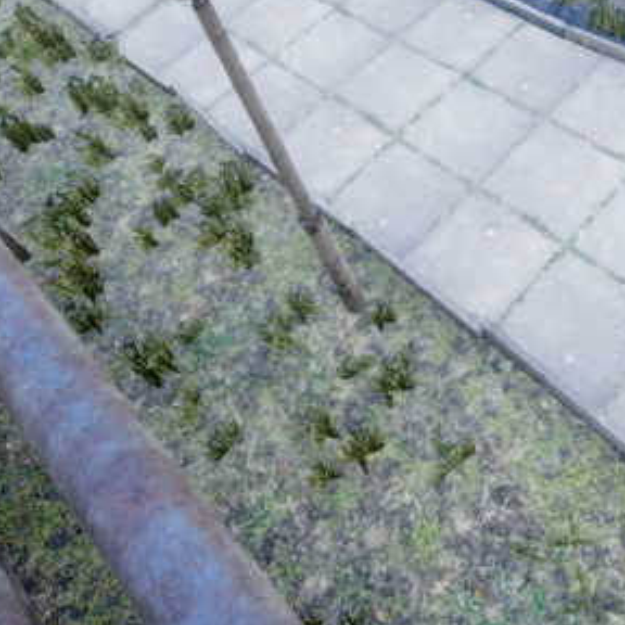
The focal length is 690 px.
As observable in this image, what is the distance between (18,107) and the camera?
27.3 feet

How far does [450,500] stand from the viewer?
193 inches

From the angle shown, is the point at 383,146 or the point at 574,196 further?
the point at 383,146

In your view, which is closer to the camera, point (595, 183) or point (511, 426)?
point (511, 426)

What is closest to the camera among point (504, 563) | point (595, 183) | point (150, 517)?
point (150, 517)

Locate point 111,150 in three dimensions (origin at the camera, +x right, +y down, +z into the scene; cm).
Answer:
(-209, -176, 752)

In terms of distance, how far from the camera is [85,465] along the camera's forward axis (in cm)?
438

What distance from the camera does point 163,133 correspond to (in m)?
7.43

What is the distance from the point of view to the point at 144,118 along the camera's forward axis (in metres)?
7.52

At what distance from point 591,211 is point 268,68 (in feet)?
12.8

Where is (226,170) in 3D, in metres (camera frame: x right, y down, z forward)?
(-0.82, -1.45, 6.92)

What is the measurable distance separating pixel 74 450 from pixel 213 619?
1.32 meters

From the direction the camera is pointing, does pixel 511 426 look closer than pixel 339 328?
Yes

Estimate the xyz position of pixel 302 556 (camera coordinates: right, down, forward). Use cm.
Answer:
(-2, 159, 507)

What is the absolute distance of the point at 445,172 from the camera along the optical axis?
614cm

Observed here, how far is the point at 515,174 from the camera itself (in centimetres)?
591

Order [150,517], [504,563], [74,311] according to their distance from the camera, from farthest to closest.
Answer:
[74,311]
[504,563]
[150,517]

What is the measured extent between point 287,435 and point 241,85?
2.82 meters

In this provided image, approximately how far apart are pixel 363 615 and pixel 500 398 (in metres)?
1.66

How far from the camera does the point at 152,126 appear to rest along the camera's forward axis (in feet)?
24.0

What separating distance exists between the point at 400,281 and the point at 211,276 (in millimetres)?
1721

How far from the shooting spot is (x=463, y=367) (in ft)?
17.3

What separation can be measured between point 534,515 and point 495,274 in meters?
1.83
